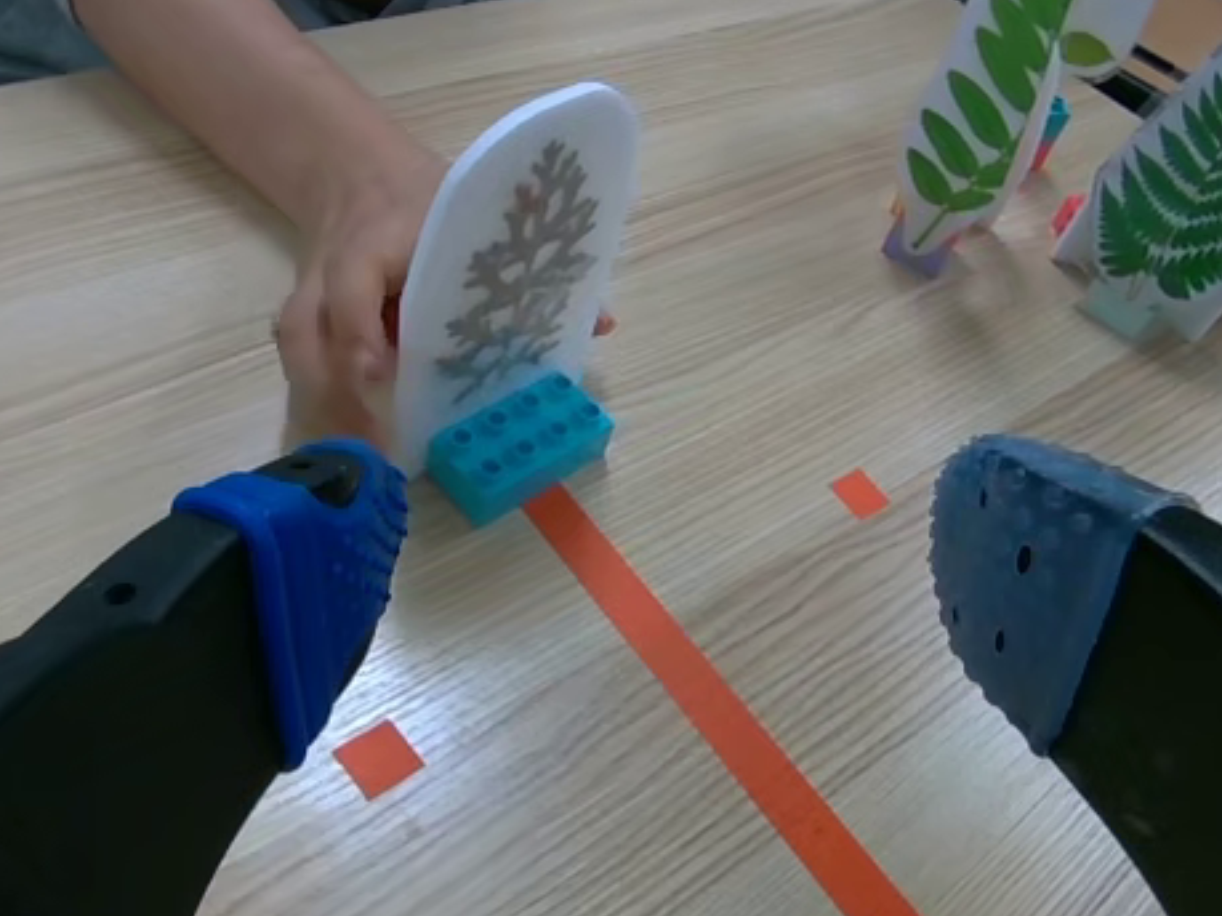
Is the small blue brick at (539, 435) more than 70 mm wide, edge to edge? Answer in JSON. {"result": false}
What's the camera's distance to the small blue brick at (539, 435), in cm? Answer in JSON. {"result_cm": 38.9}
